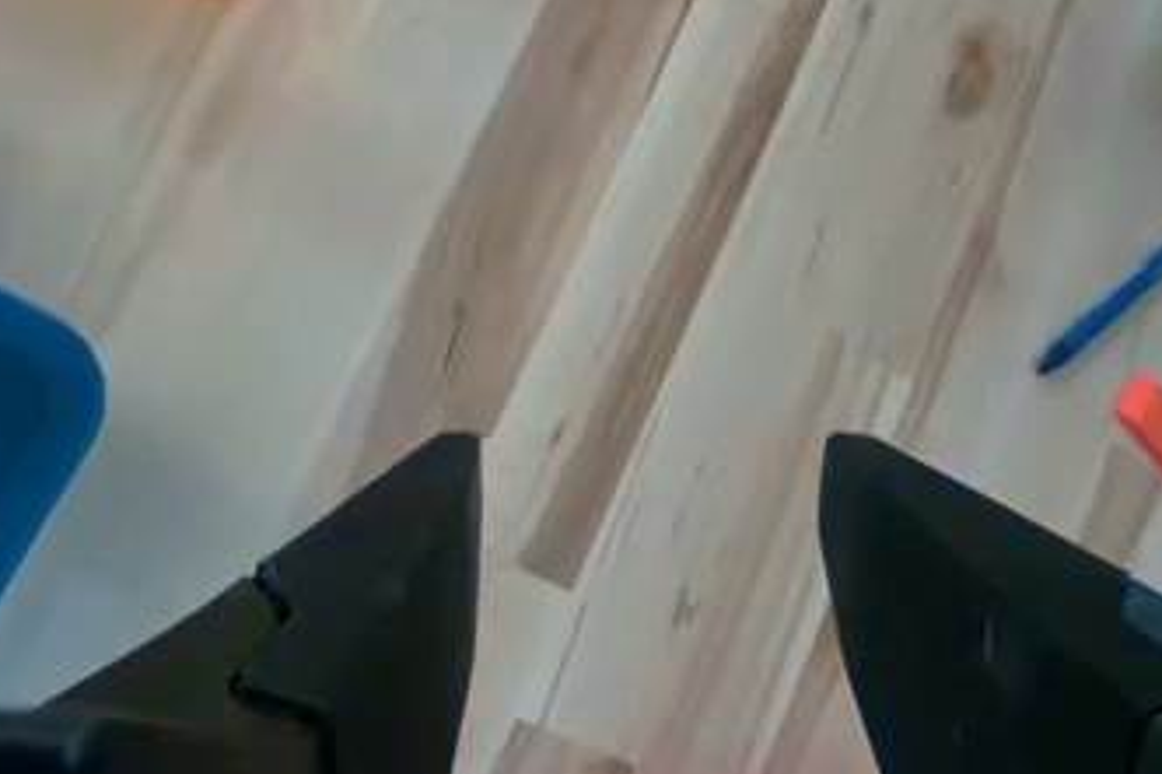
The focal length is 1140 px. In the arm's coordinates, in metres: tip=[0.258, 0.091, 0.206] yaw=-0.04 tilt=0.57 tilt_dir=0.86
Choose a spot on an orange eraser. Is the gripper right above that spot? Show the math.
Orange eraser: pixel (1156, 418)
Spot straight below the gripper: (308, 432)
Offset right in the picture ≈ 0.322 m
Offset up in the picture ≈ 0.000 m
Picture right, in the arm's axes = (cos(yaw), sin(yaw)) = (cos(-0.04), sin(-0.04)) = (0.999, -0.040)
Picture up, in the arm's axes = (-sin(yaw), cos(yaw)) = (0.040, 0.999)
Move = offset right * picture right + offset up * picture up = 0.322 * (0.999, -0.040) + 0.000 * (0.040, 0.999) = (0.322, -0.013) m
Goal = tip + move = (0.258, 0.091) + (0.322, -0.013) = (0.580, 0.078) m
Length of the move = sqrt(0.322^2 + (-0.013)^2) = 0.322 m
Lined up (within 0.02 m)? 0.322 >= 0.02, so no
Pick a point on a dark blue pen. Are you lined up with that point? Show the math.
Dark blue pen: pixel (1125, 299)
Spot straight below the gripper: (308, 432)
Offset right in the picture ≈ 0.306 m
Offset up in the picture ≈ 0.045 m
Picture right, in the arm's axes = (cos(yaw), sin(yaw)) = (cos(-0.04), sin(-0.04)) = (0.999, -0.040)
Picture up, in the arm's axes = (-sin(yaw), cos(yaw)) = (0.040, 0.999)
Move = offset right * picture right + offset up * picture up = 0.306 * (0.999, -0.040) + 0.045 * (0.040, 0.999) = (0.307, 0.033) m
Goal = tip + move = (0.258, 0.091) + (0.307, 0.033) = (0.565, 0.124) m
Length of the move = sqrt(0.307^2 + 0.033^2) = 0.309 m
Lined up (within 0.02 m)? 0.309 >= 0.02, so no
